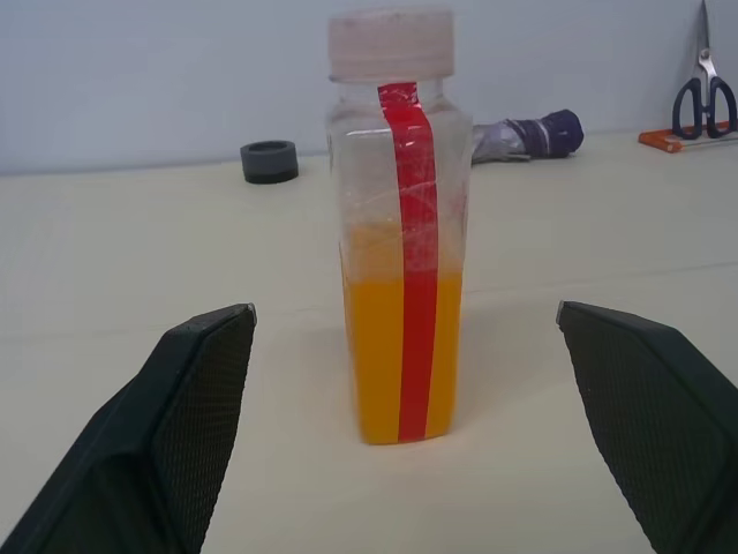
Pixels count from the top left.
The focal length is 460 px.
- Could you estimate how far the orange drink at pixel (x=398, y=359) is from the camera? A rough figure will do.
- The range from the camera to the orange drink at pixel (x=398, y=359) is 7 inches.
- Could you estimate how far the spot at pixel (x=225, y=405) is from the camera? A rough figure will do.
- The range from the camera to the spot at pixel (x=225, y=405) is 3 inches.
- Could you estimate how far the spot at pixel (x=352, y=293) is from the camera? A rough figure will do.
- The range from the camera to the spot at pixel (x=352, y=293) is 6 inches.
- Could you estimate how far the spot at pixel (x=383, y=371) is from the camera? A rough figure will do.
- The range from the camera to the spot at pixel (x=383, y=371) is 7 inches.
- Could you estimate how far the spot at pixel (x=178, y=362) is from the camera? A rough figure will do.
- The range from the camera to the spot at pixel (x=178, y=362) is 3 inches.
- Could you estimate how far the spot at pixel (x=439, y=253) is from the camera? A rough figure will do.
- The range from the camera to the spot at pixel (x=439, y=253) is 6 inches.
